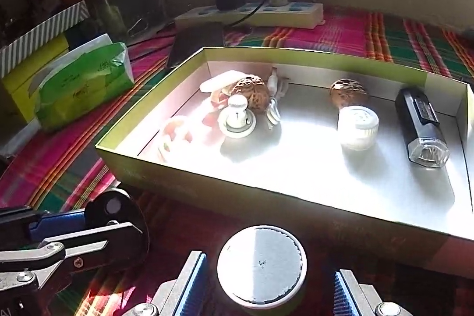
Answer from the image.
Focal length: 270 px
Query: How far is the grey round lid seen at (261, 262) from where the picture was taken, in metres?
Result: The grey round lid seen at (261, 262) has a depth from the camera of 0.100 metres.
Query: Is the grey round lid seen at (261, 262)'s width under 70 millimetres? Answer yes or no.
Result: Yes.
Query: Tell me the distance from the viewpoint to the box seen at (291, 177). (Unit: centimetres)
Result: In this image, the depth of the box seen at (291, 177) is roughly 16.4 centimetres.
